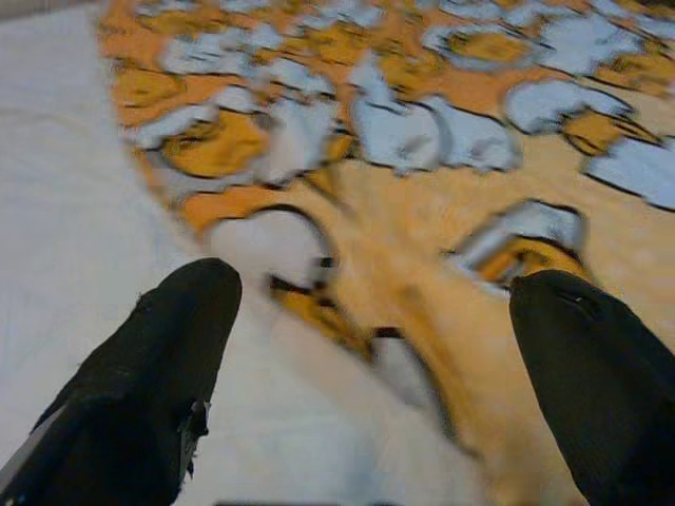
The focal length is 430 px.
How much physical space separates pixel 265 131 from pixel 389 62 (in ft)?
0.73

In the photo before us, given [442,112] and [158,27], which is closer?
[442,112]

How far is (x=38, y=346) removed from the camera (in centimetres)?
29.1

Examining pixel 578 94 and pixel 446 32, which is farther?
pixel 446 32

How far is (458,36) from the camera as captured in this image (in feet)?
2.15

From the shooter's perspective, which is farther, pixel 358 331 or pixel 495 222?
pixel 495 222

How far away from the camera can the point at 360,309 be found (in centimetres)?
24.4

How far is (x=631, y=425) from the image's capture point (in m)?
0.06

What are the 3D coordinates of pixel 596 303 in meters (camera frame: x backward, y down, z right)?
(-0.078, 0.009, 0.047)

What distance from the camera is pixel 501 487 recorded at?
0.667ft

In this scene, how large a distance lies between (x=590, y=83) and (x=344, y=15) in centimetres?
42.9

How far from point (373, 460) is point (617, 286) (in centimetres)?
20.2

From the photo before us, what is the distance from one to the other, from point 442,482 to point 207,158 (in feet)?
1.14

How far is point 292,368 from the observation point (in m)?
0.28

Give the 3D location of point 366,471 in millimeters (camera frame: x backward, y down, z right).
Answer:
(-244, 124, 14)

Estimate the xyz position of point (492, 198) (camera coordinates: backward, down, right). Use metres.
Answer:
(-0.360, -0.046, 0.127)

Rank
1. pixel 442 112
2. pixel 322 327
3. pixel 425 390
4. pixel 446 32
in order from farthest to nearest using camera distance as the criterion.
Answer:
1. pixel 446 32
2. pixel 442 112
3. pixel 322 327
4. pixel 425 390

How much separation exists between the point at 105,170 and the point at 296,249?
10.87 inches

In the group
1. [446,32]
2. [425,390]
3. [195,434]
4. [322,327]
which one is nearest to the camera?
[195,434]

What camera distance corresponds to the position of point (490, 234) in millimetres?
328

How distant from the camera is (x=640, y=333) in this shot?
0.07m

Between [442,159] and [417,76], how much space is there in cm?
18.9

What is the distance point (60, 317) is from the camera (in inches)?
12.12
